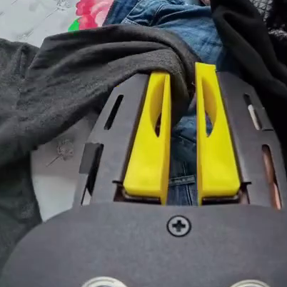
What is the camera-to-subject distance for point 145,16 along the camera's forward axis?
0.909 feet

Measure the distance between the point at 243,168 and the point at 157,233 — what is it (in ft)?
0.12

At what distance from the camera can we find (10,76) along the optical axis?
12.59 inches

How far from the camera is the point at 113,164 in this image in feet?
0.24

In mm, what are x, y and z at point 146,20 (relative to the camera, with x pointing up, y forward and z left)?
(195, 280, -1)

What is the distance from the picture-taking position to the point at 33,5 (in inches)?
12.69

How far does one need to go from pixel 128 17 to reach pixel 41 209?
352mm

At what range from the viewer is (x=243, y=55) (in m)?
0.18

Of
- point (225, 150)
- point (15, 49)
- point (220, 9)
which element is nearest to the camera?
point (225, 150)

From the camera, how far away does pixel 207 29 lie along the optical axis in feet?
0.84

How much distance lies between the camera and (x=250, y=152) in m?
0.07

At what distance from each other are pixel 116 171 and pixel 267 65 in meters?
0.20

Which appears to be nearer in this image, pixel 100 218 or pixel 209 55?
pixel 100 218

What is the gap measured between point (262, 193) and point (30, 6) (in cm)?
48.2

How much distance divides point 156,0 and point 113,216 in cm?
33.4

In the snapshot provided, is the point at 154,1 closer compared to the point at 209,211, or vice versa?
the point at 209,211

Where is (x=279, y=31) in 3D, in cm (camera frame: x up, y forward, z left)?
(13.2, 18.9, -17.6)

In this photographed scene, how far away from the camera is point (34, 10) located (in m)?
0.32

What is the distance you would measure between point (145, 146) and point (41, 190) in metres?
0.30

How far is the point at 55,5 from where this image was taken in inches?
12.55

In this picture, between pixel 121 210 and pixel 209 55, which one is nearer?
pixel 121 210

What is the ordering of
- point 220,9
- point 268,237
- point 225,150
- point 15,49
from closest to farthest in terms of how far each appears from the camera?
point 268,237, point 225,150, point 220,9, point 15,49

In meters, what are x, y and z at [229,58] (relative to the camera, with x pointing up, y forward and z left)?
(0.113, 0.243, -0.120)
